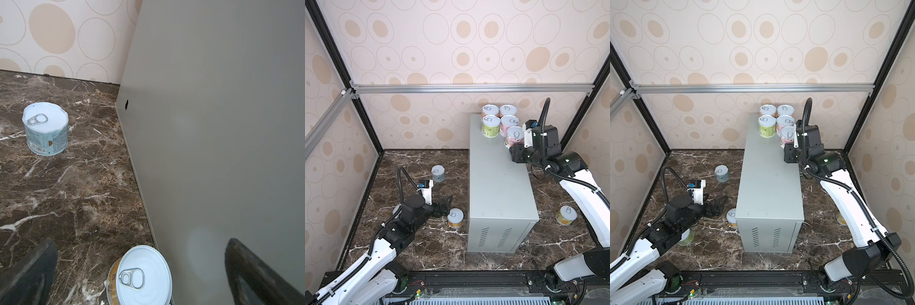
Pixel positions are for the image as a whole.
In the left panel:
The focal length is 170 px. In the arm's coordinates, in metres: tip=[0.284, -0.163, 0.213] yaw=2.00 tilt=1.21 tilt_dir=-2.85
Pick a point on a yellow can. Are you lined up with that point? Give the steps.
Yellow can: at (139, 277)
Spot straight below the gripper: (88, 289)
Gap right in the picture ≈ 0.054 m
Gap up in the picture ≈ 0.008 m
Picture right, in the arm's axes = (cos(yaw), sin(yaw)) = (cos(2.00), sin(2.00)) = (-0.416, 0.909)
Picture up, in the arm's axes = (-sin(yaw), cos(yaw)) = (-0.909, -0.416)
Move = gap right · picture right + gap up · picture up = 0.054 · (-0.416, 0.909) + 0.008 · (-0.909, -0.416) = (-0.030, 0.046) m
Goal = tip + move = (0.284, -0.163) + (-0.030, 0.046) = (0.254, -0.117) m
Distance to move = √((-0.030)² + 0.046²) = 0.055 m
Lined up (within 0.02 m)? 0.055 ≥ 0.02, so no
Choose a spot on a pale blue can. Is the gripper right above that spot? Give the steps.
Pale blue can: at (45, 129)
Spot straight below the gripper: (88, 289)
Gap right in the picture ≈ -0.118 m
Gap up in the picture ≈ 0.200 m
Picture right, in the arm's axes = (cos(yaw), sin(yaw)) = (cos(2.00), sin(2.00)) = (-0.416, 0.909)
Picture up, in the arm's axes = (-sin(yaw), cos(yaw)) = (-0.909, -0.416)
Move = gap right · picture right + gap up · picture up = -0.118 · (-0.416, 0.909) + 0.200 · (-0.909, -0.416) = (-0.133, -0.190) m
Goal = tip + move = (0.284, -0.163) + (-0.133, -0.190) = (0.151, -0.353) m
Distance to move = √((-0.133)² + (-0.190)²) = 0.232 m
Lined up (within 0.02 m)? 0.232 ≥ 0.02, so no
